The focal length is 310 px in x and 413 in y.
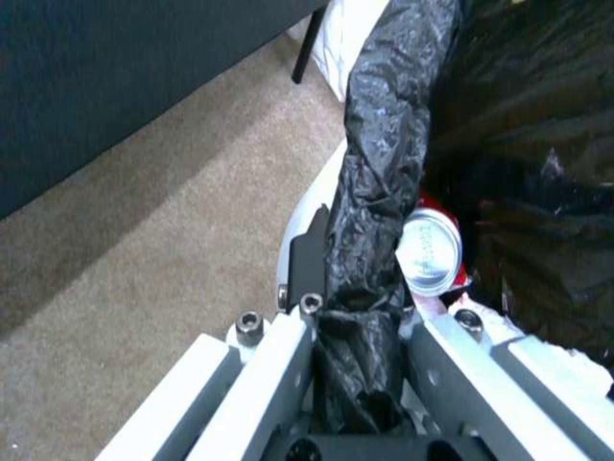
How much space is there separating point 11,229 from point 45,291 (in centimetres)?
8.1

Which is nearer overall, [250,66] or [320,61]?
[250,66]

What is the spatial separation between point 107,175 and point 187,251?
156 mm

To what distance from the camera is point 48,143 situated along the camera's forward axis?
25.1 centimetres

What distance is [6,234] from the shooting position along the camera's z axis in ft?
1.351

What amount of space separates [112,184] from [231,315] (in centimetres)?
24.6

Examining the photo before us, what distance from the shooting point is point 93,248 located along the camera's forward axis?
0.449m

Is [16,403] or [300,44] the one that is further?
[300,44]

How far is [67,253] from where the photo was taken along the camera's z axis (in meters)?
0.433

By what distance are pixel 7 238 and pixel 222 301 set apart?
28.9 cm

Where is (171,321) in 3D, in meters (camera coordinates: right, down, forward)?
(-0.201, 0.099, 0.458)

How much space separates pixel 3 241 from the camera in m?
0.408

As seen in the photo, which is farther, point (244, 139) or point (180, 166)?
point (244, 139)

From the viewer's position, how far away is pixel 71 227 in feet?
1.465

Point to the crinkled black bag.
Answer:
(377,161)

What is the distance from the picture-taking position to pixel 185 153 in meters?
0.566

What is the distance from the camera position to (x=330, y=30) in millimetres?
726

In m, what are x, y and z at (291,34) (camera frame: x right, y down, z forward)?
(-0.041, -0.389, 0.815)
